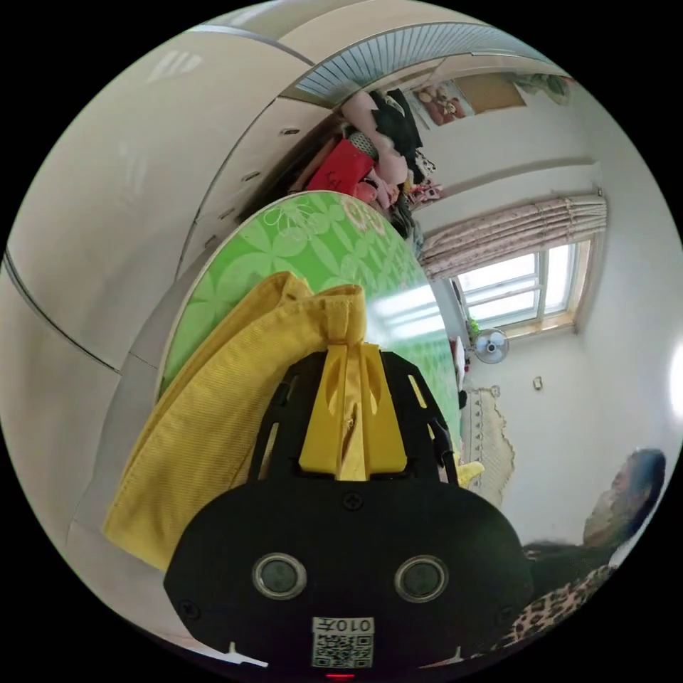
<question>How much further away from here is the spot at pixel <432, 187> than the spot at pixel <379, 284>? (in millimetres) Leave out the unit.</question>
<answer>1001</answer>
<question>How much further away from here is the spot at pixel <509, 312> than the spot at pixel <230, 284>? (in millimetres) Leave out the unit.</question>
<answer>2554</answer>
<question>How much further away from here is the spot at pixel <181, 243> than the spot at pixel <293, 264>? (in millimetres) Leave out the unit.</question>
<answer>246</answer>
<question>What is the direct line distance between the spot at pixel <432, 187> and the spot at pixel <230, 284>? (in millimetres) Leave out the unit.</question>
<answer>2103</answer>
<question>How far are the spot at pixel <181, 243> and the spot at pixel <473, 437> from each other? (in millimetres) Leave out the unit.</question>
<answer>3852</answer>
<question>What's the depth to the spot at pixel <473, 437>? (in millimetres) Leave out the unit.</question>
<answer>2652</answer>
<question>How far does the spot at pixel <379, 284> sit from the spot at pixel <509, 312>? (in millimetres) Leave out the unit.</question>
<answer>3666</answer>
